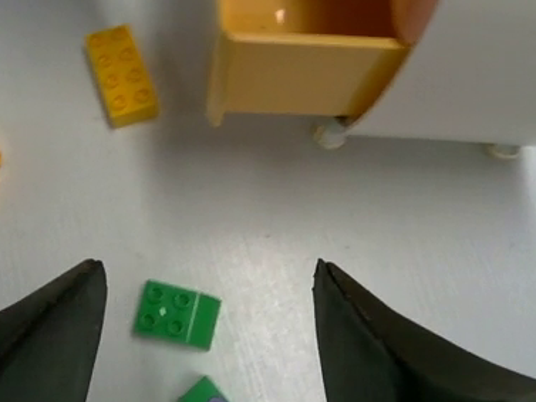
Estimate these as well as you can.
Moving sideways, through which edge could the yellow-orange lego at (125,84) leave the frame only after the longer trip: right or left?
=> right
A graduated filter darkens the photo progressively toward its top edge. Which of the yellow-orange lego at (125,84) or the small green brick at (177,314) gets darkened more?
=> the yellow-orange lego
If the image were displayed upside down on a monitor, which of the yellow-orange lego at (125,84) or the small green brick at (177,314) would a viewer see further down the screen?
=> the yellow-orange lego
